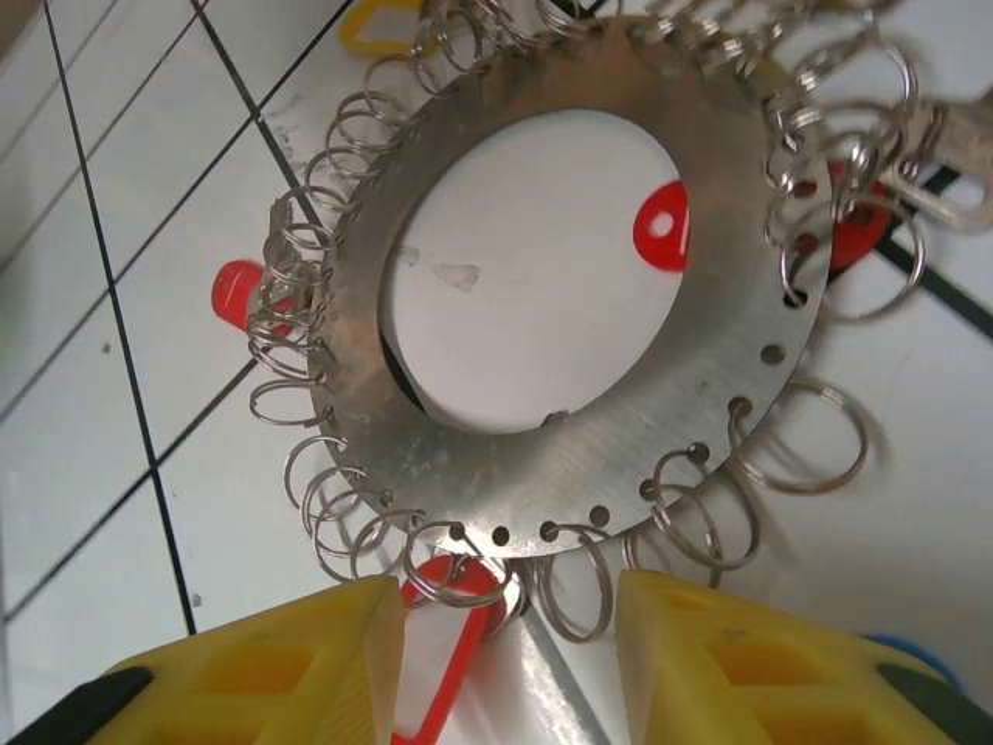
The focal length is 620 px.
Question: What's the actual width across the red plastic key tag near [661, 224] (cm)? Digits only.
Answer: 1.2

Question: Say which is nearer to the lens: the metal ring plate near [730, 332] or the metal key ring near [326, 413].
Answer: metal ring plate

